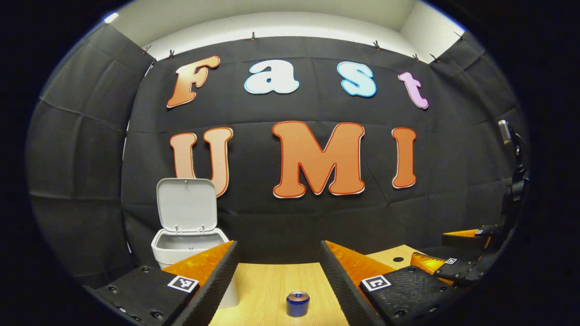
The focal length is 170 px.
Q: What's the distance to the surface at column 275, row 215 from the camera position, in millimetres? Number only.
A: 652
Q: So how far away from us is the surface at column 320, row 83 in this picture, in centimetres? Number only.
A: 68.8
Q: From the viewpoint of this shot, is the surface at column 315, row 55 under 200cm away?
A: Yes
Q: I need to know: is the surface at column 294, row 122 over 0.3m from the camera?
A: Yes
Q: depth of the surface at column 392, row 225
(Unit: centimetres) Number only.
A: 69.4
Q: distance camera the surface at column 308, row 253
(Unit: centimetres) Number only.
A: 67.8
